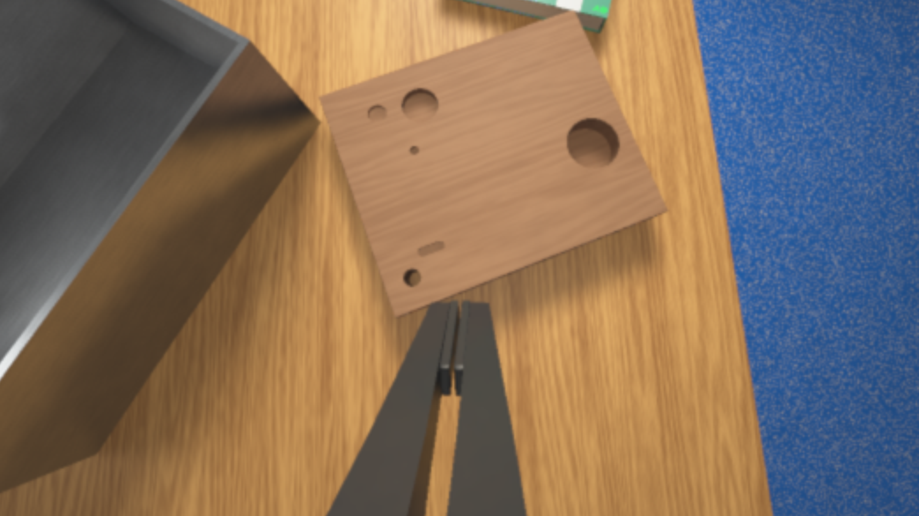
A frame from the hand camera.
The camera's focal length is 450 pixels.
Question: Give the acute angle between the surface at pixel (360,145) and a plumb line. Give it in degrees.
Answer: roughly 90°

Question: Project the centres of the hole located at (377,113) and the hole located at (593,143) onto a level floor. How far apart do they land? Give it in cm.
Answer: roughly 16.4 cm

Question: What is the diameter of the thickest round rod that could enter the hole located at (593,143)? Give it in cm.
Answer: roughly 4.0 cm

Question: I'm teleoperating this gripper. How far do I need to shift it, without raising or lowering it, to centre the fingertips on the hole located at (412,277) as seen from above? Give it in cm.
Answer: roughly 4.5 cm

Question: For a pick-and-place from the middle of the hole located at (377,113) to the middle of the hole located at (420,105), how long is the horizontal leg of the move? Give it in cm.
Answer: roughly 3.3 cm

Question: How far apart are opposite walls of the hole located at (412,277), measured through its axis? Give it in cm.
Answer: roughly 1.3 cm

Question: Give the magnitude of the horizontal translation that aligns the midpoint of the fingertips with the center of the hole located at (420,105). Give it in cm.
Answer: roughly 15.4 cm

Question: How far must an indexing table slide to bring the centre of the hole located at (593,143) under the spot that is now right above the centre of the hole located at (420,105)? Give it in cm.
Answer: roughly 13.4 cm

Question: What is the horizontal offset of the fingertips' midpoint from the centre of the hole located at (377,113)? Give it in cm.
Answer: roughly 15.9 cm

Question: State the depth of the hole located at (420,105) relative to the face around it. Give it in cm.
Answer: roughly 0.8 cm

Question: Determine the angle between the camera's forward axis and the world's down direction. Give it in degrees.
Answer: roughly 6°

